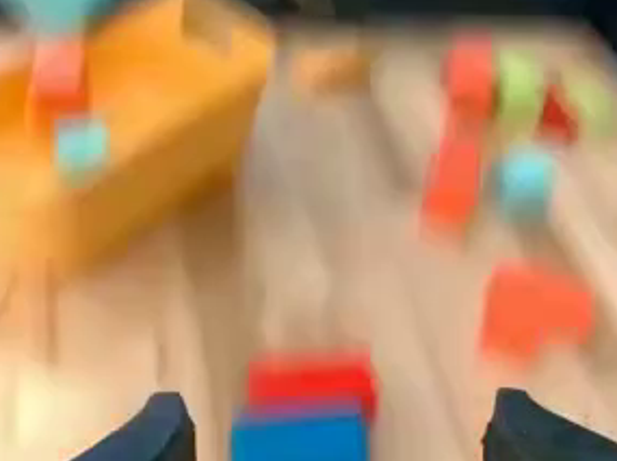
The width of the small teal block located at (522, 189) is 1.6 inches.
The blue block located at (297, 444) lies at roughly 12.5 inches from the camera.
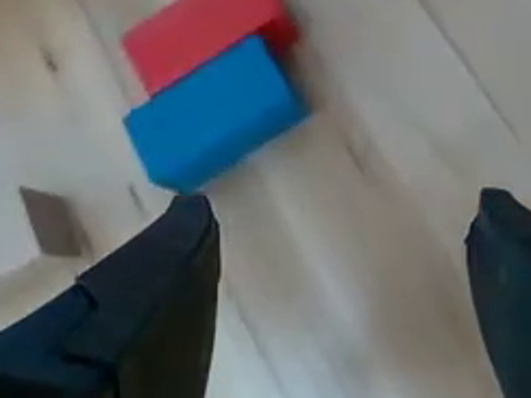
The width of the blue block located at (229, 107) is 1.4 inches.
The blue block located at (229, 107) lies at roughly 10.0 inches from the camera.
